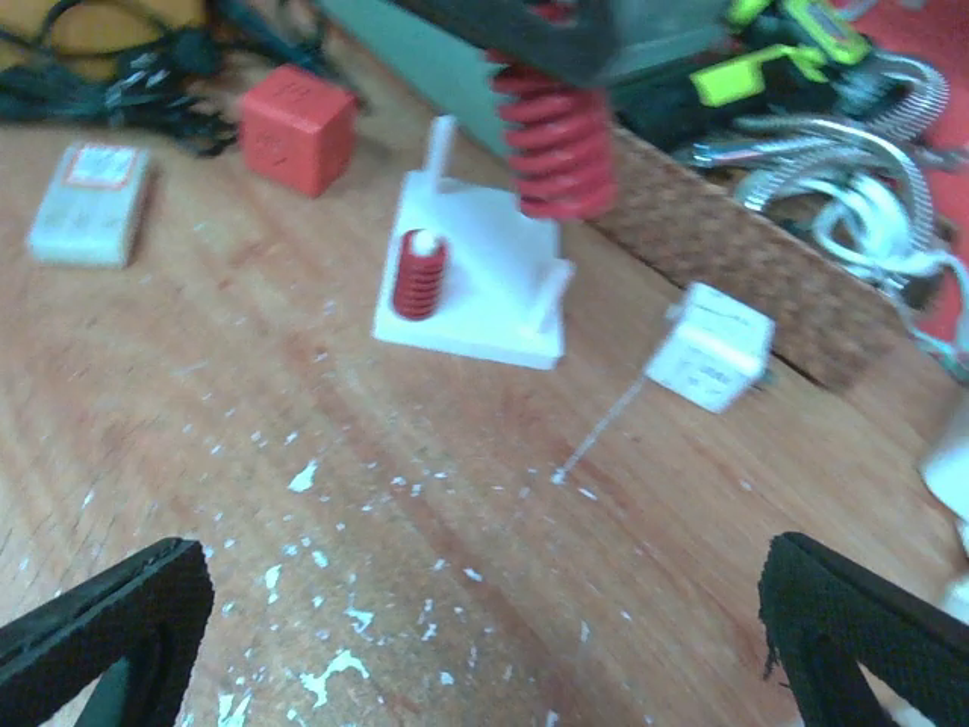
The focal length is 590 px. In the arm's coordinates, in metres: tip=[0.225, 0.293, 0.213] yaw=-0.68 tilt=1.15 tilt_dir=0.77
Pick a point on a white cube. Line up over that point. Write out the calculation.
White cube: pixel (715, 352)
Where the gripper would land: (366, 721)
Offset right in the picture ≈ 0.184 m
Offset up in the picture ≈ 0.196 m
Picture right, in the arm's axes = (cos(yaw), sin(yaw)) = (cos(-0.68), sin(-0.68)) = (0.778, -0.629)
Picture up, in the arm's axes = (-sin(yaw), cos(yaw)) = (0.629, 0.778)
Move = offset right × picture right + offset up × picture up = 0.184 × (0.778, -0.629) + 0.196 × (0.629, 0.778) = (0.266, 0.037) m
Goal = tip + move = (0.225, 0.293) + (0.266, 0.037) = (0.491, 0.330) m
Length of the move = √(0.266² + 0.037²) = 0.269 m
Lined up already (within 0.02 m)? 0.269 ≥ 0.02, so no
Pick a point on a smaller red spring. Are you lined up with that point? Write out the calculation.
Smaller red spring: pixel (418, 283)
Where the gripper would land: (366, 721)
Offset right in the picture ≈ -0.002 m
Offset up in the picture ≈ 0.212 m
Picture right, in the arm's axes = (cos(yaw), sin(yaw)) = (cos(-0.68), sin(-0.68)) = (0.778, -0.629)
Picture up, in the arm's axes = (-sin(yaw), cos(yaw)) = (0.629, 0.778)
Move = offset right × picture right + offset up × picture up = -0.002 × (0.778, -0.629) + 0.212 × (0.629, 0.778) = (0.132, 0.166) m
Goal = tip + move = (0.225, 0.293) + (0.132, 0.166) = (0.357, 0.459) m
Length of the move = √(0.132² + 0.166²) = 0.212 m
Lined up (within 0.02 m)? 0.212 ≥ 0.02, so no
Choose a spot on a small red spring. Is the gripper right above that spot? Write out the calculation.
Small red spring: pixel (560, 129)
Where the gripper would land: (366, 721)
Offset right in the picture ≈ 0.016 m
Offset up in the picture ≈ 0.106 m
Picture right, in the arm's axes = (cos(yaw), sin(yaw)) = (cos(-0.68), sin(-0.68)) = (0.778, -0.629)
Picture up, in the arm's axes = (-sin(yaw), cos(yaw)) = (0.629, 0.778)
Move = offset right × picture right + offset up × picture up = 0.016 × (0.778, -0.629) + 0.106 × (0.629, 0.778) = (0.079, 0.072) m
Goal = tip + move = (0.225, 0.293) + (0.079, 0.072) = (0.304, 0.365) m
Length of the move = √(0.079² + 0.072²) = 0.107 m
Lined up (within 0.02 m)? 0.107 ≥ 0.02, so no
